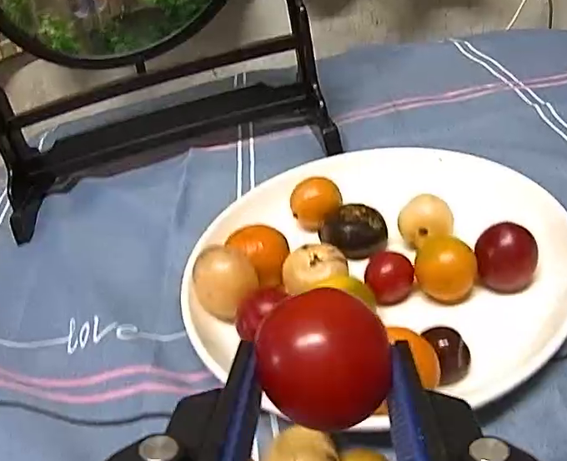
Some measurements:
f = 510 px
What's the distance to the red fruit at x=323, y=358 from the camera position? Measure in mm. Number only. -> 103
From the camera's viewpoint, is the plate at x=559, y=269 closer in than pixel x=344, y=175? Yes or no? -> Yes.
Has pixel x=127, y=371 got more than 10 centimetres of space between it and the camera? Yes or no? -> Yes.
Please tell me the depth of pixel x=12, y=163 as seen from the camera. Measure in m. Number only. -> 0.501
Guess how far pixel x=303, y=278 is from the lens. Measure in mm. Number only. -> 308
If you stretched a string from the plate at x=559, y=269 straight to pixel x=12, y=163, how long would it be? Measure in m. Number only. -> 0.523
